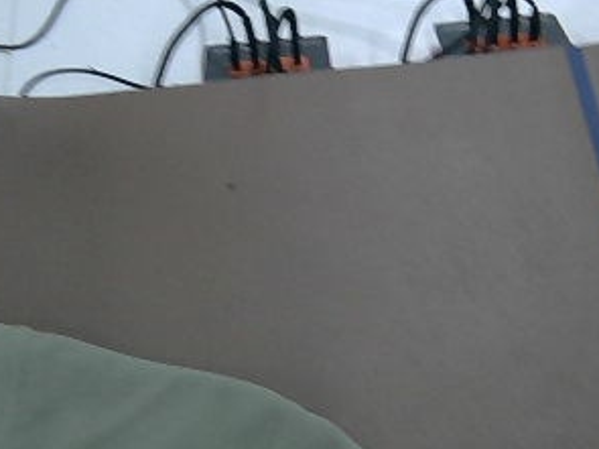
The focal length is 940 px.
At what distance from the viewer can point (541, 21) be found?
67.1 centimetres

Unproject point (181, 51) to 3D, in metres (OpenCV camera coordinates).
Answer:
(-0.092, -0.135, 0.735)

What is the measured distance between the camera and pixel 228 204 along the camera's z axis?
530mm

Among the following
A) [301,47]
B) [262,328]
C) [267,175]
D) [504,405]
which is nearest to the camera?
[504,405]

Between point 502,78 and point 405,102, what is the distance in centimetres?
6.2

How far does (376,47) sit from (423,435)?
36.1cm

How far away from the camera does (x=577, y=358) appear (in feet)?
1.532

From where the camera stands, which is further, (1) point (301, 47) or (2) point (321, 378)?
(1) point (301, 47)

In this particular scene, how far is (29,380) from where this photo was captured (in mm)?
480

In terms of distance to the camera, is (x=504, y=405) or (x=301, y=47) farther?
(x=301, y=47)

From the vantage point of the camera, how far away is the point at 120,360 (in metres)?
0.482

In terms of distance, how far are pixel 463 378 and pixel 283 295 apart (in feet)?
0.340

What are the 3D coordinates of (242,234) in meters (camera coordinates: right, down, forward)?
(-0.031, 0.006, 0.519)

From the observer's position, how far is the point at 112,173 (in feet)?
1.792

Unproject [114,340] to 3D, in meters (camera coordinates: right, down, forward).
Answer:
(-0.095, 0.060, 0.490)

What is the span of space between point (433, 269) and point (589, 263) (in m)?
0.083

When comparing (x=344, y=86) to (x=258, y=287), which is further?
(x=344, y=86)

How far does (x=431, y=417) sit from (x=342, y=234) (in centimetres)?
11.4

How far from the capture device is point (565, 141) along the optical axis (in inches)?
21.21

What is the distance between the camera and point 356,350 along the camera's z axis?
0.478 metres

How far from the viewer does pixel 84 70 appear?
70.3cm

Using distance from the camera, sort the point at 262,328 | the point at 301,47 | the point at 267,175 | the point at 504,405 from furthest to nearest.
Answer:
the point at 301,47
the point at 267,175
the point at 262,328
the point at 504,405

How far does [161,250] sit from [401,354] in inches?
5.64
